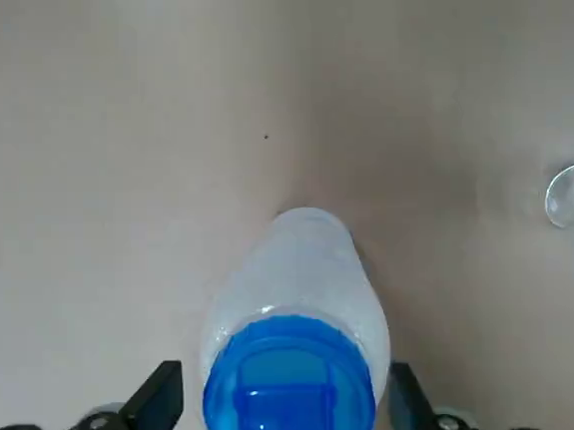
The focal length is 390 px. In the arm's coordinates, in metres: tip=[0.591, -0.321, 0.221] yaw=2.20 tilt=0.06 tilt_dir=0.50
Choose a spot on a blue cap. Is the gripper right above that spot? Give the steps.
Blue cap: at (287, 393)
Going straight down, the gripper lands at: (287, 370)
Offset right in the picture: about 0.003 m
Offset up in the picture: about 0.009 m, ignoring height (the point only appears below the landing spot because of the viewpoint)
Picture right, in the arm's axes = (cos(yaw), sin(yaw)) = (cos(2.20), sin(2.20)) = (-0.589, 0.808)
Picture up, in the arm's axes = (-sin(yaw), cos(yaw)) = (-0.808, -0.589)
Move = offset right * picture right + offset up * picture up = 0.003 * (-0.589, 0.808) + 0.009 * (-0.808, -0.589) = (-0.009, -0.003) m
Goal = tip + move = (0.591, -0.321) + (-0.009, -0.003) = (0.582, -0.324) m
Length of the move = sqrt((-0.009)^2 + (-0.003)^2) = 0.009 m
Lined up (within 0.02 m)? 0.009 < 0.02, so yes
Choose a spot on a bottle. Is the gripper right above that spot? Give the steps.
Bottle: at (298, 284)
Going straight down, the gripper lands at: (287, 370)
Offset right in the picture: about 0.004 m
Offset up in the picture: about 0.031 m
Picture right, in the arm's axes = (cos(yaw), sin(yaw)) = (cos(2.20), sin(2.20)) = (-0.589, 0.808)
Picture up, in the arm's axes = (-sin(yaw), cos(yaw)) = (-0.808, -0.589)
Move = offset right * picture right + offset up * picture up = 0.004 * (-0.589, 0.808) + 0.031 * (-0.808, -0.589) = (-0.027, -0.015) m
Goal = tip + move = (0.591, -0.321) + (-0.027, -0.015) = (0.564, -0.336) m
Length of the move = sqrt((-0.027)^2 + (-0.015)^2) = 0.031 m
Lined up (within 0.02 m)? 0.031 >= 0.02, so no
